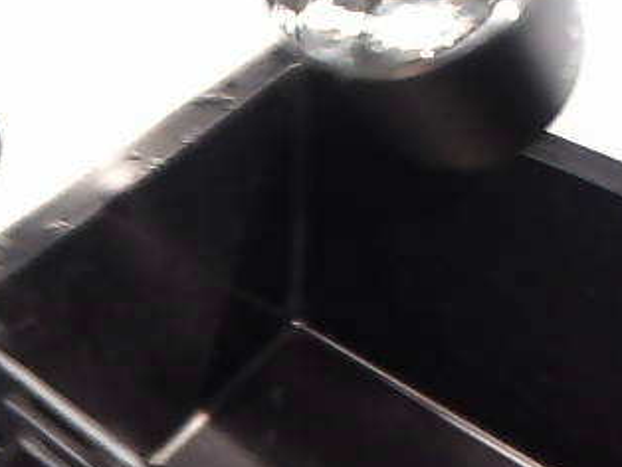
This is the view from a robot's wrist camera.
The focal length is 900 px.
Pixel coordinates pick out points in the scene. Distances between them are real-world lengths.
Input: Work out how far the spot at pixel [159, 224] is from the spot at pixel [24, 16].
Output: 154 mm
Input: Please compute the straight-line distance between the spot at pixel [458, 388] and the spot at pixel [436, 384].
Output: 16 mm
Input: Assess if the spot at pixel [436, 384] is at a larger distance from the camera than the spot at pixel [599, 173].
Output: yes
